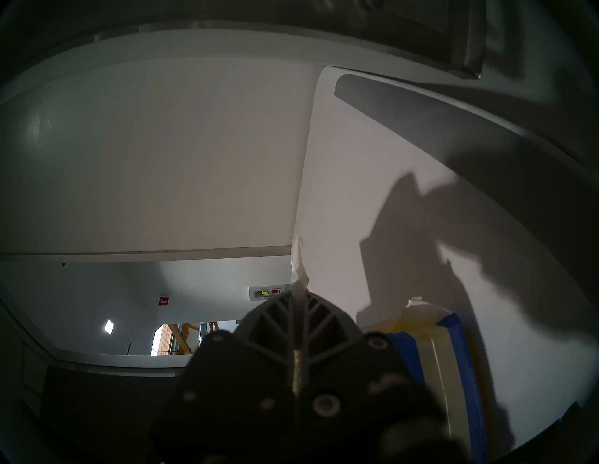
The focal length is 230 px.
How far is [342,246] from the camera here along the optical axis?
30.4 cm

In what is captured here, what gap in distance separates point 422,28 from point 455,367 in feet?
0.566

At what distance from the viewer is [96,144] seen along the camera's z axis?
0.383m

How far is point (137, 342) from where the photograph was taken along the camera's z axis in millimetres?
2749

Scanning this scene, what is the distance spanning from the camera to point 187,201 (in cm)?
50.2

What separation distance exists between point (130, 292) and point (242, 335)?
3522mm

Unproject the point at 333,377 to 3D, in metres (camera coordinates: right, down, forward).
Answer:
(0.010, 0.042, 0.062)

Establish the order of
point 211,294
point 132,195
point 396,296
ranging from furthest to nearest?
point 211,294 > point 132,195 > point 396,296

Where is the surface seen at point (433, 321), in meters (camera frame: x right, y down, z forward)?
(0.080, 0.053, 0.127)

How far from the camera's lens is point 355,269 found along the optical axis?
0.269 meters

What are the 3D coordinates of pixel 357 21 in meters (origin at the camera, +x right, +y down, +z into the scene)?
(0.024, -0.087, 0.079)

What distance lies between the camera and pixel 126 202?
472 mm

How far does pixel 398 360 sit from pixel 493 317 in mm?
81

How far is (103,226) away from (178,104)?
360mm

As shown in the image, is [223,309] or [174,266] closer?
[174,266]

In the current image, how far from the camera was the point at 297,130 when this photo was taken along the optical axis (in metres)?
0.441

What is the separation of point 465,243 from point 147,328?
160.54 inches

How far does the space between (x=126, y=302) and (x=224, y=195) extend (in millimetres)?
3090

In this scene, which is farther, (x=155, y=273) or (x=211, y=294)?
(x=211, y=294)

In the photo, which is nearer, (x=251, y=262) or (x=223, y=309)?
(x=251, y=262)

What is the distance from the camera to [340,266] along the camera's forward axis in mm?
314

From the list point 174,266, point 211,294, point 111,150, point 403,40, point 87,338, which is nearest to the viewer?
point 403,40

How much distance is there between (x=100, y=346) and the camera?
1.974 metres
